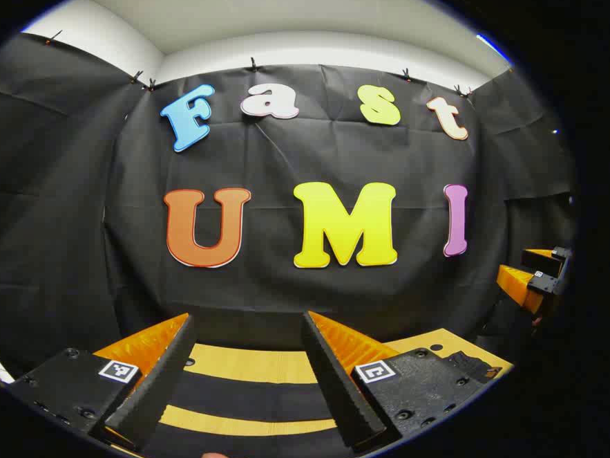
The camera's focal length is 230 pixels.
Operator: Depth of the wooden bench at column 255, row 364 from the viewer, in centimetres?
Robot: The depth is 54.1 cm.
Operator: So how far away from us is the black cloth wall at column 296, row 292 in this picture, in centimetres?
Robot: It's about 66.8 cm away.
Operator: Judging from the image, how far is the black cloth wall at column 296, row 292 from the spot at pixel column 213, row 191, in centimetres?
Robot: I'd say 46.7 cm.
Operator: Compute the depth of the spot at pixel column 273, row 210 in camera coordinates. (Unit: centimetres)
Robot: 69.4 cm or so.
